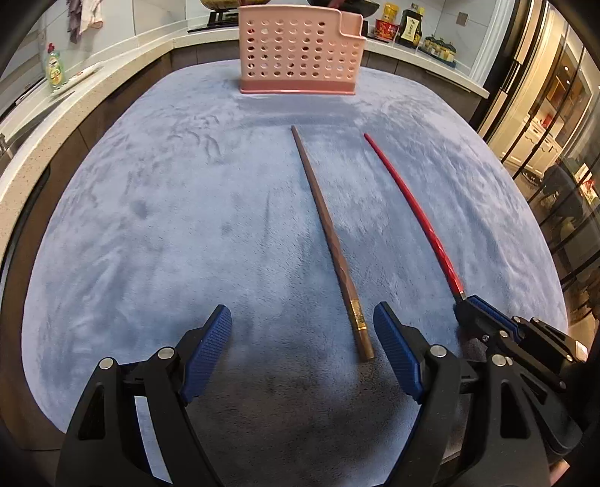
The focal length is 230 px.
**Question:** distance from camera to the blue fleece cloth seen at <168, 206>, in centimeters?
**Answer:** 16.8 cm

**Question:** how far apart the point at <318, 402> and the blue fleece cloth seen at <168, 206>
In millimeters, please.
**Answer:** 181 mm

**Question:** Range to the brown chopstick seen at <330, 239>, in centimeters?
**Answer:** 16.0 cm

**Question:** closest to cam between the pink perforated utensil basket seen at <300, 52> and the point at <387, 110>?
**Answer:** the pink perforated utensil basket seen at <300, 52>

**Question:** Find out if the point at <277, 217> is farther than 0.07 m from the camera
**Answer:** yes

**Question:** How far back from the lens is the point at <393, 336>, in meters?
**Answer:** 0.090 m

